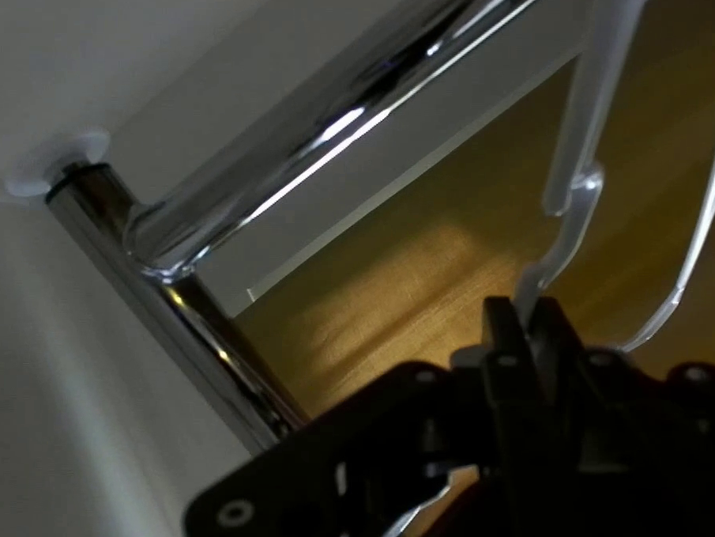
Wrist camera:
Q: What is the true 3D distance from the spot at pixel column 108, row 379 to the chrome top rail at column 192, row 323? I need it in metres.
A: 1.60
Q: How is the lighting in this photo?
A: The scene is dim, with bright reflections on the metal and a lit patch on the brown surface.
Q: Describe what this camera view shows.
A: Shiny chrome tubes join in a T shape beside pale grey-white surfaces, with a brown wood-like surface behind them. A dark gripper mechanism fills the lower right, with pale, translucent finger-like strips extending from it.
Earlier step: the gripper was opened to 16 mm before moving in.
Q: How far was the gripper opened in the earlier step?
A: 16 mm
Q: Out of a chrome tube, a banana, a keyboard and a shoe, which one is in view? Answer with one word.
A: Tube
